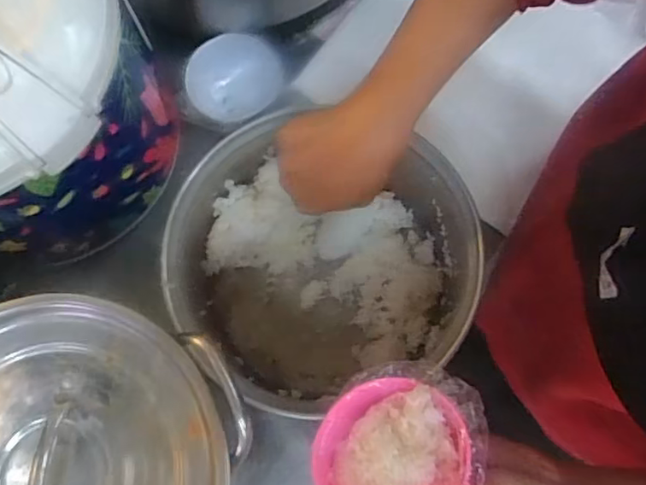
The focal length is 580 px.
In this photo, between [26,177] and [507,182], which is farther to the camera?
[507,182]

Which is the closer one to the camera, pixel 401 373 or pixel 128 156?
pixel 401 373

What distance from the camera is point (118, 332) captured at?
1.229ft

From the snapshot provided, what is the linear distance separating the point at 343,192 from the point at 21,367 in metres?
0.240

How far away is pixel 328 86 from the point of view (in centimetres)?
58.4

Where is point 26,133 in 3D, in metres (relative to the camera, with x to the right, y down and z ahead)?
(-0.185, -0.068, 0.360)

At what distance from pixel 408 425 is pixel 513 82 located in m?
0.418

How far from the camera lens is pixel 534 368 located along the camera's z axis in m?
0.495

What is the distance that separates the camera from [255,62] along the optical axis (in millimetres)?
589

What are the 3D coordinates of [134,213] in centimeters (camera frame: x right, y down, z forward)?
(-17.5, -2.7, 53.7)

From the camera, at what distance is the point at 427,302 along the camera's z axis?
0.517 metres

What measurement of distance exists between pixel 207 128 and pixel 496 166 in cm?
30.6

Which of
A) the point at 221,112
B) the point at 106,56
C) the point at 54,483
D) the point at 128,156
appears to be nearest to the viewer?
the point at 54,483

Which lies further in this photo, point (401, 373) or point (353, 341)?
point (353, 341)

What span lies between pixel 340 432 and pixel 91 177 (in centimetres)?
26.6

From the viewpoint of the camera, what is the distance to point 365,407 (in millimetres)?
362

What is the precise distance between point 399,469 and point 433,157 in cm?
23.0

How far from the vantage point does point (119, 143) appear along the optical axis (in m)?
0.451

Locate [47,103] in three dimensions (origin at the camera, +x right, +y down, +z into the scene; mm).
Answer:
(-172, -87, 361)

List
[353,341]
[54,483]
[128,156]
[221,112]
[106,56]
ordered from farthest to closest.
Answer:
[221,112] > [353,341] > [128,156] > [106,56] > [54,483]

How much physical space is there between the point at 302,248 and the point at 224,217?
0.294ft

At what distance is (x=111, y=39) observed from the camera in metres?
0.407

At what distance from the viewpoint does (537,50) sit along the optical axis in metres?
0.607
